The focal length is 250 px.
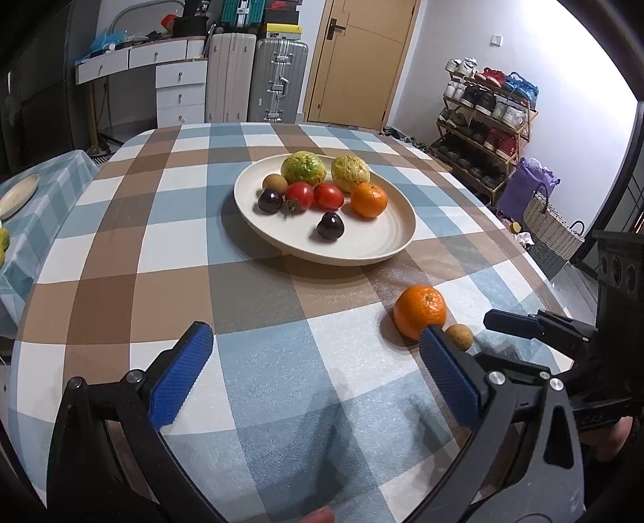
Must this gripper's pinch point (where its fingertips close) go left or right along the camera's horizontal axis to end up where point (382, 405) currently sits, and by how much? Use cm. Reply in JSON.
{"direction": "right", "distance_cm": 4.5}

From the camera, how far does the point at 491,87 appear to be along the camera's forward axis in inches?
41.63

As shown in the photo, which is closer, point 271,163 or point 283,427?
point 283,427

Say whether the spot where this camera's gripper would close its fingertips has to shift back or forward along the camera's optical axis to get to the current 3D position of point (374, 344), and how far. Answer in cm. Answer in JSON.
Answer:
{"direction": "forward", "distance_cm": 4.4}

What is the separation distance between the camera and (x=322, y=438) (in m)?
0.12

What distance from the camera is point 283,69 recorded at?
1.36 m

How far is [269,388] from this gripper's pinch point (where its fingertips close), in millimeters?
59

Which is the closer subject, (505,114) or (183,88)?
(505,114)

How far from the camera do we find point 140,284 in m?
0.17

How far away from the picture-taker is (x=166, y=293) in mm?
168

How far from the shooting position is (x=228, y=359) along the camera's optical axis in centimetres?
14.5

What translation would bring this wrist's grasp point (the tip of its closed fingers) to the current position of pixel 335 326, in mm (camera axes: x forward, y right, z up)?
(50, 15, -21)

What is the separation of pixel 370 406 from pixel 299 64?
188.5cm

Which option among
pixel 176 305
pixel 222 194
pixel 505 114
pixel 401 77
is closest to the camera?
pixel 176 305

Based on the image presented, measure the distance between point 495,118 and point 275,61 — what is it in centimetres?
152.7

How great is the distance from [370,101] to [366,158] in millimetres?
2452

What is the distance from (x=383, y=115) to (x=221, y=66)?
196.0cm

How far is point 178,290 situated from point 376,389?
16.5 cm

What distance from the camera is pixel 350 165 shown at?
0.29 meters

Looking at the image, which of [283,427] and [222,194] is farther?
[222,194]

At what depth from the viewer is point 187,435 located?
101 mm

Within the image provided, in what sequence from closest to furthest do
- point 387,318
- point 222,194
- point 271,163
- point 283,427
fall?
point 283,427, point 387,318, point 222,194, point 271,163

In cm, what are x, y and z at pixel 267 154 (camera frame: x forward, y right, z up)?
(37.4, -7.8, 16.0)

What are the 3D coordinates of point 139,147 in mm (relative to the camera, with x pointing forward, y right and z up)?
(343, -327, 197)

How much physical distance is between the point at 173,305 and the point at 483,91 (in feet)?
6.43

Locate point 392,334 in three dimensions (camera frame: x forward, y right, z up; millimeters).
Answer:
(184, 61, -65)

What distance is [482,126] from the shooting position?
52.04 inches
